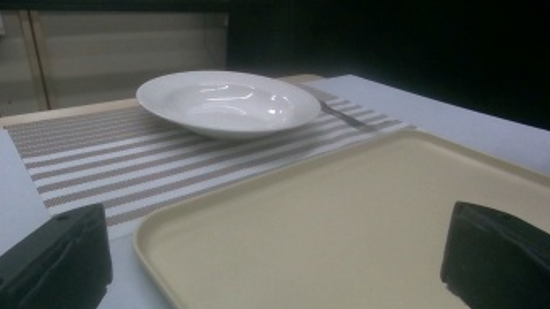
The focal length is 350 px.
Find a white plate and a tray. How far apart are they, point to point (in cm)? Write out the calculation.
White plate: at (228, 104), depth ≈ 47.0 cm
Tray: at (293, 259), depth ≈ 23.4 cm
Difference in the image plane ≈ 17.2 cm
Depth difference = 47.0 − 23.4 = 23.6 cm
Total distance = √(difference in the image plane² + depth difference²) = √(17.2² + 23.6²) = 29.2 cm
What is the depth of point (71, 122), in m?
0.40
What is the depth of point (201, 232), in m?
0.25
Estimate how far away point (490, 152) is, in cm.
42.3
